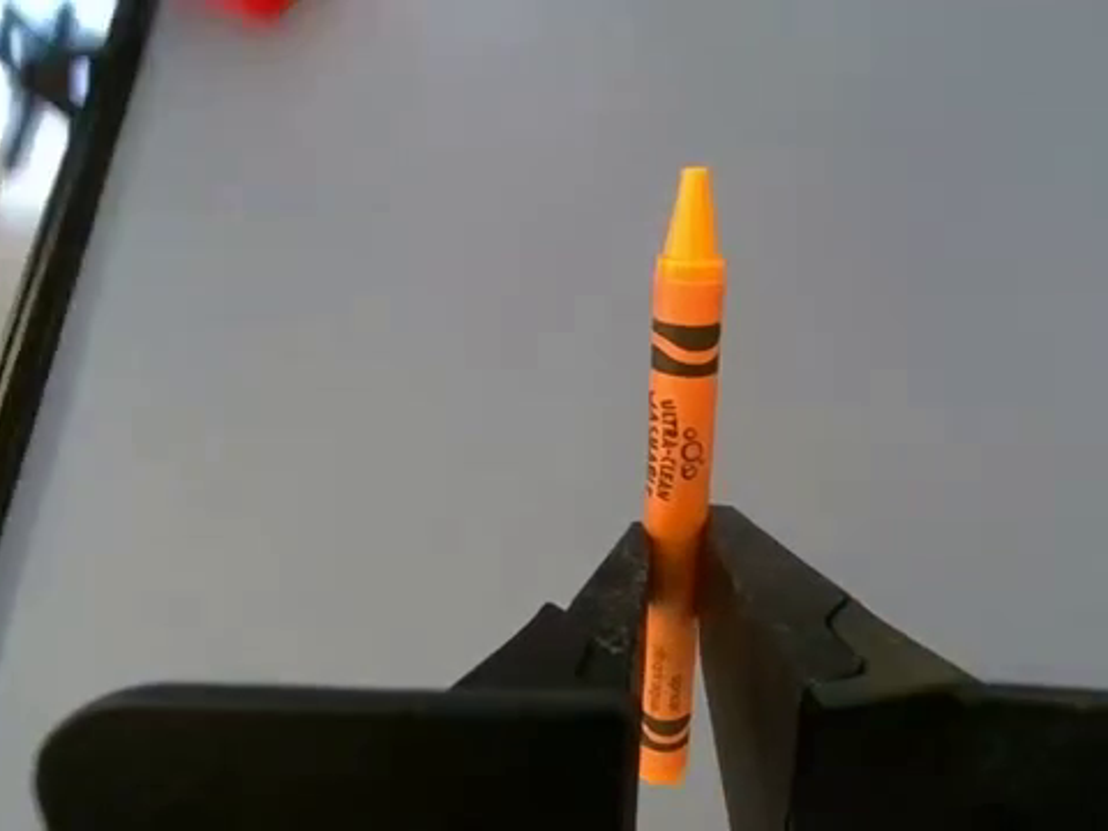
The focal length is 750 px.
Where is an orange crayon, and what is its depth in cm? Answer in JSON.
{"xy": [675, 393], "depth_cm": 9.3}
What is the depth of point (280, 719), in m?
0.036
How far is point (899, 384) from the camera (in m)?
0.237
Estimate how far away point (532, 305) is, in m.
0.303
